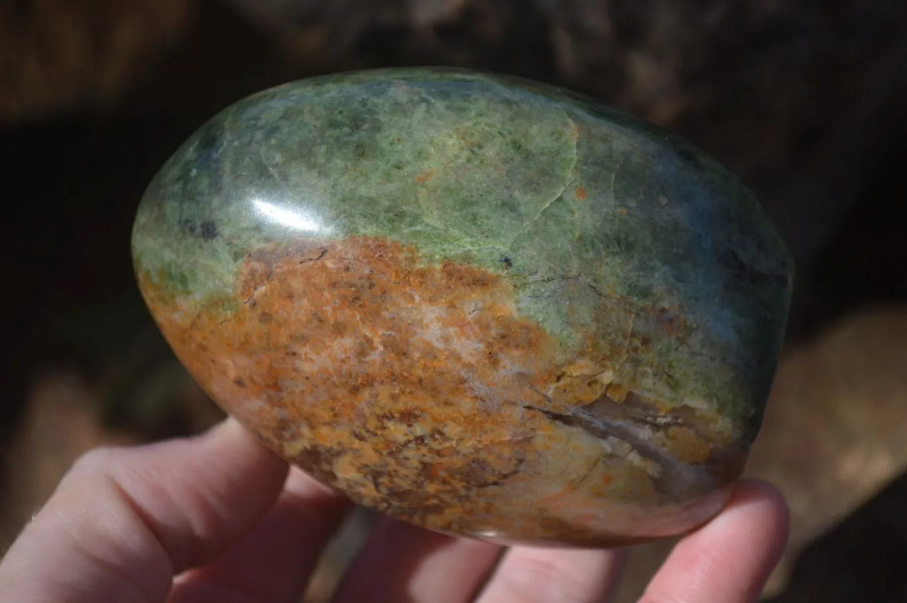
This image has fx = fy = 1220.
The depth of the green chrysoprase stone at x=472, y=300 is 17 cm.
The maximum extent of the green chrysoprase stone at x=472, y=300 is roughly 9 cm.
